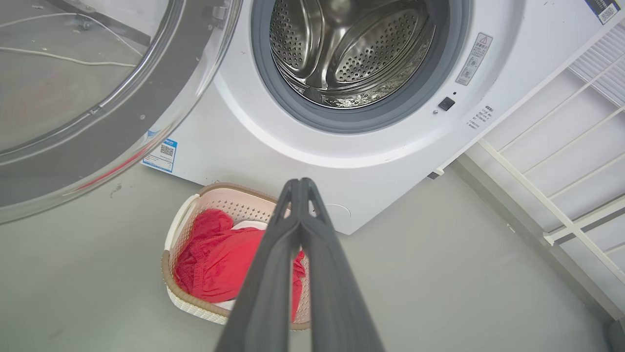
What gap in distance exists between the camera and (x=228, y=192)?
1.675 feet

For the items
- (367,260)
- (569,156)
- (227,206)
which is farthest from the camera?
(569,156)

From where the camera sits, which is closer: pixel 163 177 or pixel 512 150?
pixel 163 177

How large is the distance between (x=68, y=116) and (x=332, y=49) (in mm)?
685

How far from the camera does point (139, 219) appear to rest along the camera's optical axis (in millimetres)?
515

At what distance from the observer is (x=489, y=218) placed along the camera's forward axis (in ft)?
4.641

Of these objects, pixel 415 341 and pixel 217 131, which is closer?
pixel 217 131

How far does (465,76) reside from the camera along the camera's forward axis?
413mm

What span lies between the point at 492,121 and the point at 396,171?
0.206m

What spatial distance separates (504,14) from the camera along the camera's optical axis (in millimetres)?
343

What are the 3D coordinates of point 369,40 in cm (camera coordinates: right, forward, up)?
(17.5, 72.0, 38.7)

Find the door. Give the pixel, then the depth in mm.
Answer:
[98,107], 240 mm

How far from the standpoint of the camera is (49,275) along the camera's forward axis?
38.3 centimetres

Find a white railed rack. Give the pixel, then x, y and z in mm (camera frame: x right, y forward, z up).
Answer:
(562, 196), at (1647, 1500, -180)

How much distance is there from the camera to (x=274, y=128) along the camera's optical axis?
499mm

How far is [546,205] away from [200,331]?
208.0cm

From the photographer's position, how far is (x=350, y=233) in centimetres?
73.8

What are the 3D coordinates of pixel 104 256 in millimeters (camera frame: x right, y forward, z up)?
(-394, 441, -168)

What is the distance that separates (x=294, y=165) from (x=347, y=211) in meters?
0.221
